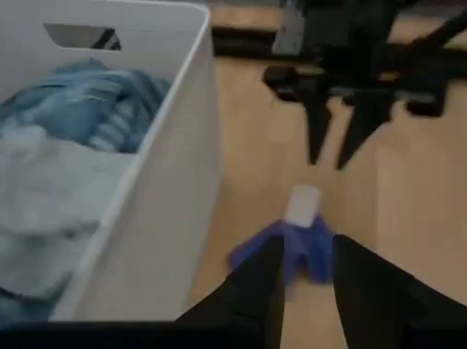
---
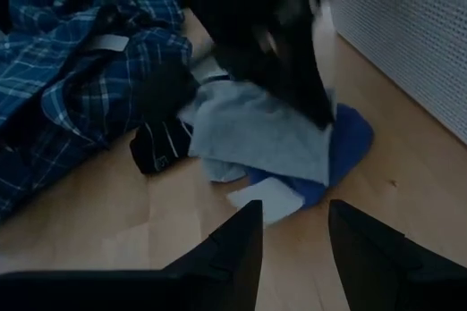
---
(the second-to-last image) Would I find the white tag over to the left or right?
right

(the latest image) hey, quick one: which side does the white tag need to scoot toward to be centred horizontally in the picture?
right

